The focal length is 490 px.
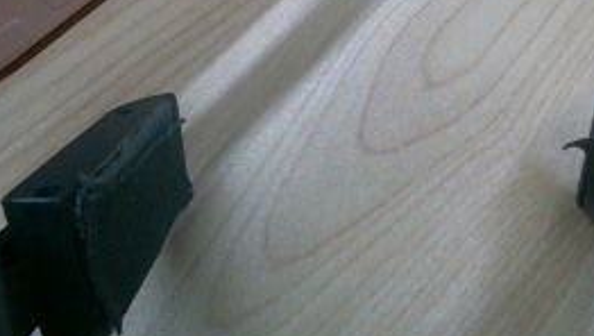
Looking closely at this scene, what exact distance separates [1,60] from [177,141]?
5.3cm

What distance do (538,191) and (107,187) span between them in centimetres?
8.1

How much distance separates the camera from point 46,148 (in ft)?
0.36

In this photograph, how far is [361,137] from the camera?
0.10m

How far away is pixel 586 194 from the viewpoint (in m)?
0.09

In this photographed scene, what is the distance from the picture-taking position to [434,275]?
0.309 feet

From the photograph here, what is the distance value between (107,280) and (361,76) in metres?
0.07

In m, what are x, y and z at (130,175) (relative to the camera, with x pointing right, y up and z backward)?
(-0.024, -0.001, -0.074)

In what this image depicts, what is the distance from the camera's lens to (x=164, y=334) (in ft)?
0.31

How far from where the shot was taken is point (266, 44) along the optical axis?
4.55 inches

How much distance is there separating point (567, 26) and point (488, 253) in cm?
6.0

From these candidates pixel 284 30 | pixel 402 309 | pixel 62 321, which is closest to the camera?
pixel 62 321

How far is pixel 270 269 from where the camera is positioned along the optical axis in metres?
0.10

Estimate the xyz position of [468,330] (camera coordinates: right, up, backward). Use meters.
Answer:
(0.032, -0.030, -0.090)

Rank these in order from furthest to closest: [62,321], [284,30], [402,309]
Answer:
[284,30] > [402,309] > [62,321]

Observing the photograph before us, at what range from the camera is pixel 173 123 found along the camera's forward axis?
0.09 meters

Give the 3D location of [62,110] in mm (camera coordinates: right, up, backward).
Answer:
(-52, 13, -114)

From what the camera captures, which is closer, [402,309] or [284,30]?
[402,309]

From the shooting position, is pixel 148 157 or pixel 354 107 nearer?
pixel 148 157

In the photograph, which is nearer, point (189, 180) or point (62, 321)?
point (62, 321)

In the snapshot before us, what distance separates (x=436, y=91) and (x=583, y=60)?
0.04 metres

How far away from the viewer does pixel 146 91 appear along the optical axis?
114mm
